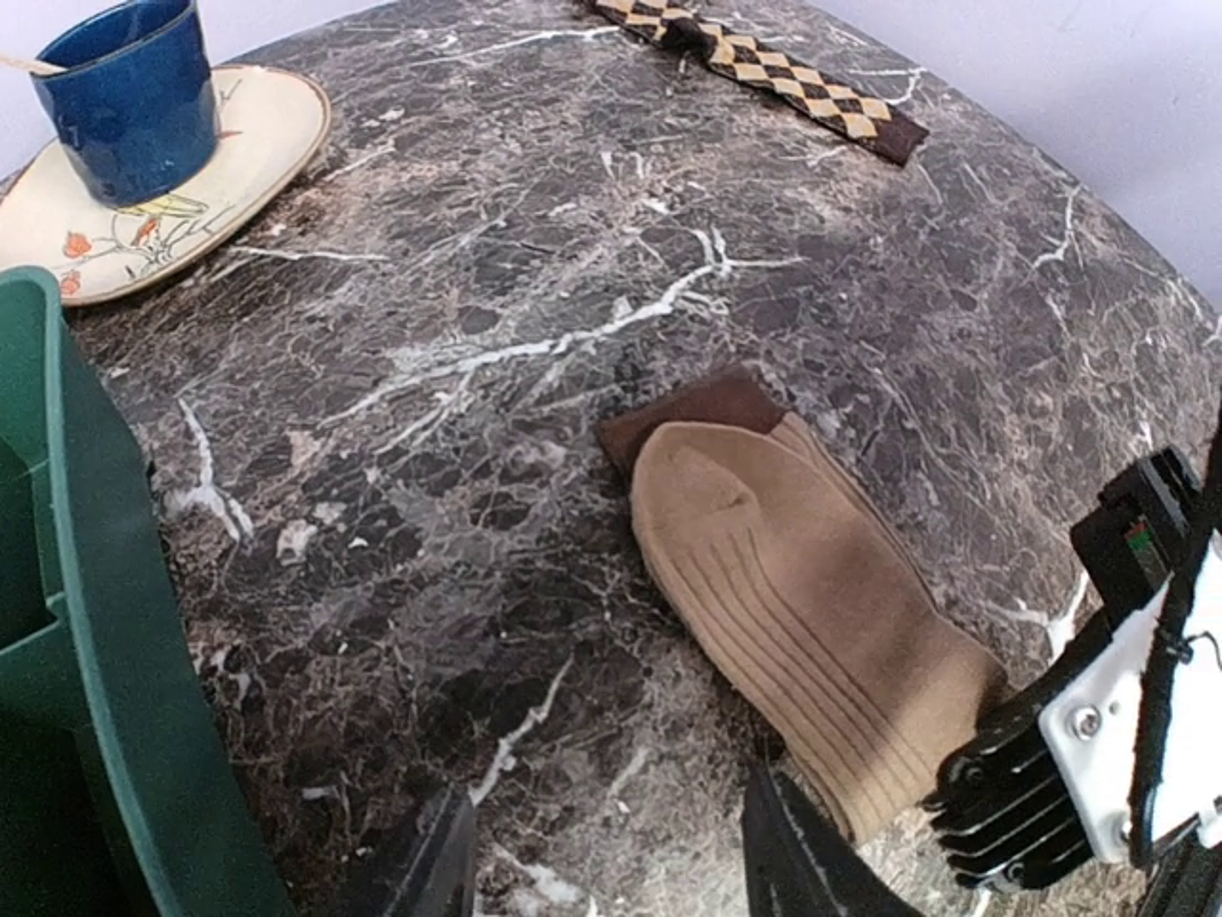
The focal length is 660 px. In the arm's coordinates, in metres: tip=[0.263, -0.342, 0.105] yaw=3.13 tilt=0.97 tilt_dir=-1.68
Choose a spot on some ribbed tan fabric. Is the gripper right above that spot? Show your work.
Ribbed tan fabric: pixel (795, 587)
Going straight down, the gripper lands at: (564, 812)
Offset right in the image ≈ 0.074 m
Offset up in the image ≈ 0.067 m
Image right, in the arm's axes = (cos(yaw), sin(yaw)) = (cos(3.13), sin(3.13)) = (-1.000, 0.012)
Image up, in the arm's axes = (-sin(yaw), cos(yaw)) = (-0.012, -1.000)
Move = offset right · image right + offset up · image up = 0.074 · (-1.000, 0.012) + 0.067 · (-0.012, -1.000) = (-0.075, -0.066) m
Goal = tip + move = (0.263, -0.342) + (-0.075, -0.066) = (0.188, -0.408) m
Distance to move = √((-0.075)² + (-0.066)²) = 0.100 m
Lined up (within 0.02 m)? 0.100 ≥ 0.02, so no
